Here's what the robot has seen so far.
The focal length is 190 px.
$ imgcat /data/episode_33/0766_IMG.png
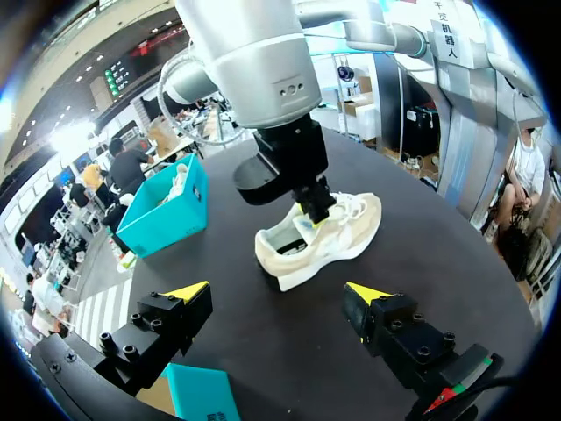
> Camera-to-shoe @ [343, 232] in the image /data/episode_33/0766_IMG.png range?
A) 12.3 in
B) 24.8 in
A
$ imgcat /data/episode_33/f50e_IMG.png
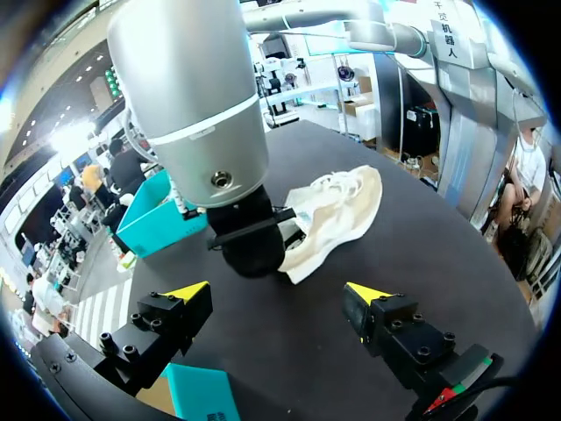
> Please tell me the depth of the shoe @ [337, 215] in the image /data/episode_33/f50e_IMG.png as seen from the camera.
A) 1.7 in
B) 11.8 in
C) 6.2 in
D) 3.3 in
B
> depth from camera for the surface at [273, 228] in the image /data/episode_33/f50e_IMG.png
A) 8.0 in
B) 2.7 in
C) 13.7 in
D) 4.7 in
A
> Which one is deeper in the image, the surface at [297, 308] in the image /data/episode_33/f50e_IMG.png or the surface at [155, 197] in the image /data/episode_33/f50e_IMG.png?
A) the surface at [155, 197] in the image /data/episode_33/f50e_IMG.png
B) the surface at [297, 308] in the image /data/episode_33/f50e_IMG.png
A
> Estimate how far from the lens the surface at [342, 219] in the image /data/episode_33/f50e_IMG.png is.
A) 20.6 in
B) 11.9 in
B
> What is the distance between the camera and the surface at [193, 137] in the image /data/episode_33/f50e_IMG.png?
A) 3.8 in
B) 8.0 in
A
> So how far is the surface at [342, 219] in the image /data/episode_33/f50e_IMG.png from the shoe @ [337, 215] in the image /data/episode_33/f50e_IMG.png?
0.4 in
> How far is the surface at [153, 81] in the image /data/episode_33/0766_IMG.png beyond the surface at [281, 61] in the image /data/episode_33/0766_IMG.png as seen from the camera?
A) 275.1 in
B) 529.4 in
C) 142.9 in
C
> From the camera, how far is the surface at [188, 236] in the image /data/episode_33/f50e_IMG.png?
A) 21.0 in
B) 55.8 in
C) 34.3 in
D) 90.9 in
A
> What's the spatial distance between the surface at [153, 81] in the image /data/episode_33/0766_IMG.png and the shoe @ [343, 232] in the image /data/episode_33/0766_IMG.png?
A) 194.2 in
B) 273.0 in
B
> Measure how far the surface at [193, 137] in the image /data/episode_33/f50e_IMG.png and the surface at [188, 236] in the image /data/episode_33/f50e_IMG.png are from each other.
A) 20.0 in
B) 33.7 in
A
